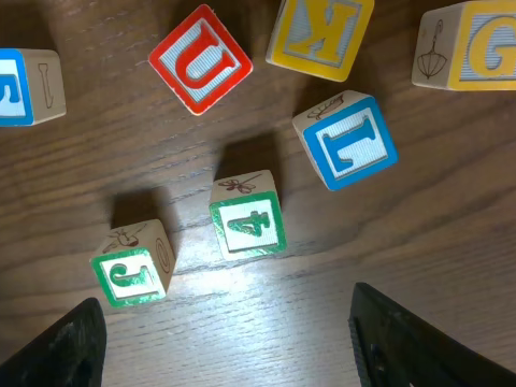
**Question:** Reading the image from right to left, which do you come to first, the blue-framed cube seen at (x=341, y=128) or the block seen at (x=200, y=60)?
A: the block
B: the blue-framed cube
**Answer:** B

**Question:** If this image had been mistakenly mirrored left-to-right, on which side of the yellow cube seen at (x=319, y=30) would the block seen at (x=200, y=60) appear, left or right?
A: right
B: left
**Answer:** A

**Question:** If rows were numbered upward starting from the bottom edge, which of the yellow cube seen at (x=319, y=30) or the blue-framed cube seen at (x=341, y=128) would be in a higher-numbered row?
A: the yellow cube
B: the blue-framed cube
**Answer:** A

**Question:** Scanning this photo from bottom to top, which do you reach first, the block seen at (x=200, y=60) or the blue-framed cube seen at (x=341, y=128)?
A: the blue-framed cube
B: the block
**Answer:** A

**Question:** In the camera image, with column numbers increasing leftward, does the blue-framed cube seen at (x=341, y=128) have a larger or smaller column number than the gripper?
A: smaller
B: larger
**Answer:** A

